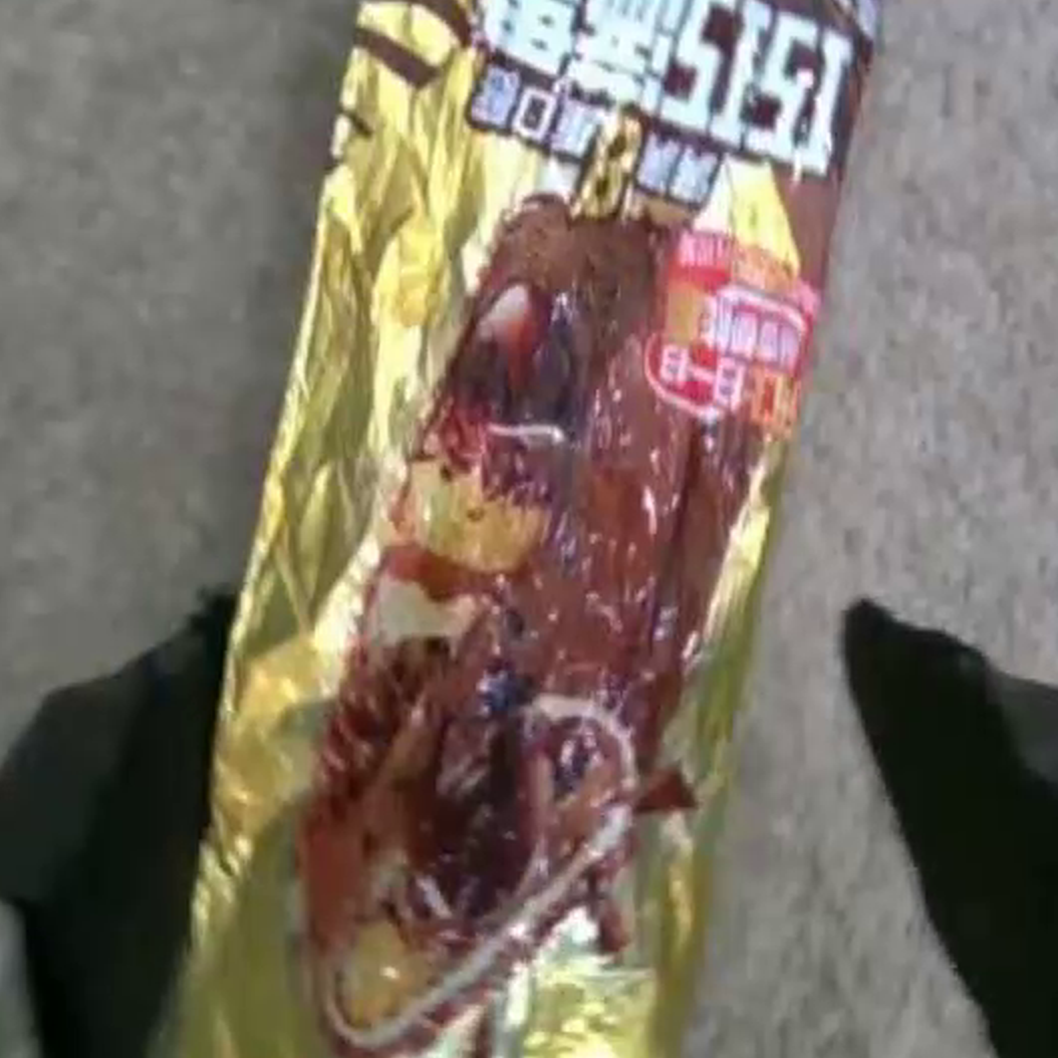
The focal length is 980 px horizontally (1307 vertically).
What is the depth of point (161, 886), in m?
0.10
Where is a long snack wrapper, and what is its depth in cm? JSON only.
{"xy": [498, 615], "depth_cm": 12.3}
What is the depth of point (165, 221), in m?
0.13
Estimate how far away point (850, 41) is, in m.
0.15
